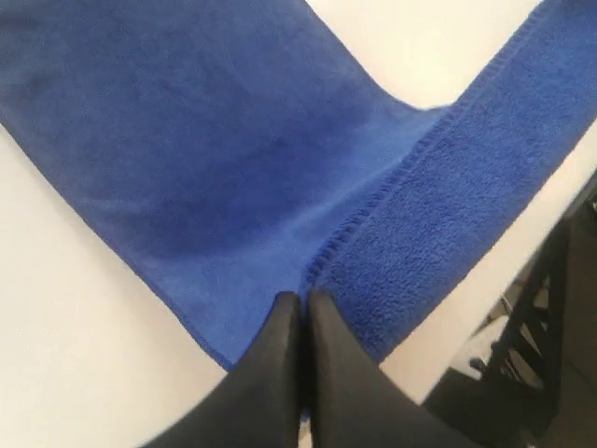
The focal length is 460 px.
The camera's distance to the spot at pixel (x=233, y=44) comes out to 41.1 centimeters.
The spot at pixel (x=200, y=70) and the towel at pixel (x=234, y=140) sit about 6.9 centimeters from each other.
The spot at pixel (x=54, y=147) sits 34.5 centimeters from the camera.
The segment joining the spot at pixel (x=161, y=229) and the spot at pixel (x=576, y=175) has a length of 41.6 centimeters.
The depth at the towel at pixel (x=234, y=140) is 38.3 centimeters.
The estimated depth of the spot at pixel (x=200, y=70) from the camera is 39.4 centimeters.
